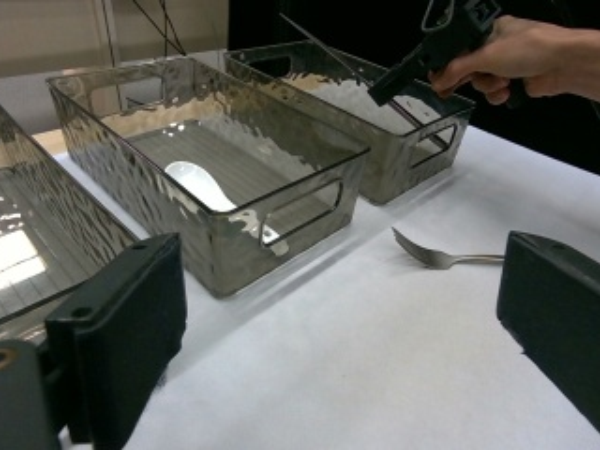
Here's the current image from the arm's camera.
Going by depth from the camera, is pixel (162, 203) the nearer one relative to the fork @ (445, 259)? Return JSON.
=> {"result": true}
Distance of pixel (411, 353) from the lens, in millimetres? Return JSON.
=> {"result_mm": 267}
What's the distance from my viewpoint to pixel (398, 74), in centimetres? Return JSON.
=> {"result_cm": 40.4}
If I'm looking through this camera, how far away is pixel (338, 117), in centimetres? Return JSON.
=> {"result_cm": 38.8}
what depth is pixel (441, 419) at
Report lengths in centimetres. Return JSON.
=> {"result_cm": 23.2}
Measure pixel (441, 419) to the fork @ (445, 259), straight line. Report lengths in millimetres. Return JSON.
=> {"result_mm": 140}
